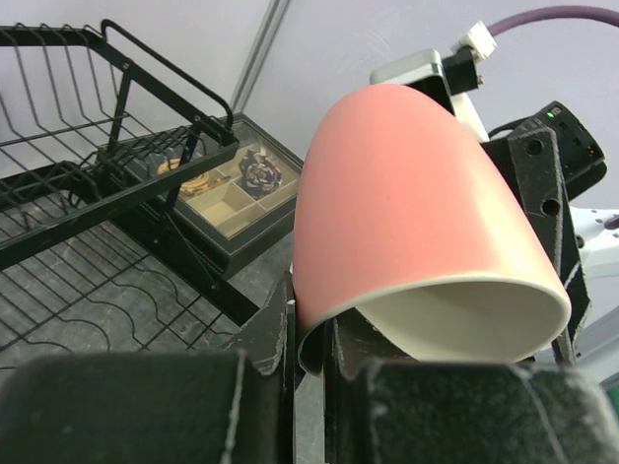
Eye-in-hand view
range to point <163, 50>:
62.7 centimeters
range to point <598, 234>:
33.5 centimeters
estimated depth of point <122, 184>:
51.4 centimeters
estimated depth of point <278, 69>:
85.0 centimeters
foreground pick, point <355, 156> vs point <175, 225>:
Point <355, 156>
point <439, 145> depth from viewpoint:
12.5 centimeters
